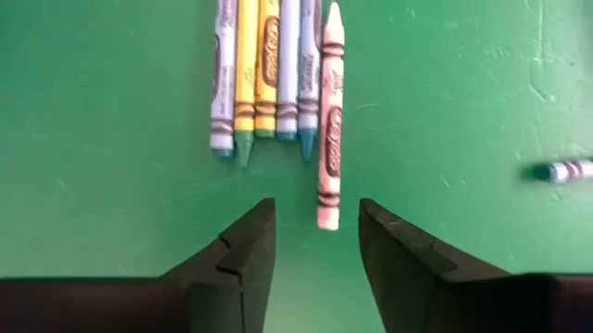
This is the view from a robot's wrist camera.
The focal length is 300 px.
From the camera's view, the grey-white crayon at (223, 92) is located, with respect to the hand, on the left.
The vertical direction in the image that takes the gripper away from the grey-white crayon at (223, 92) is down.
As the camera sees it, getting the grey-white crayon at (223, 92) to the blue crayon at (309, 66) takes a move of 33 millimeters right, 11 millimeters up and 2 millimeters forward.
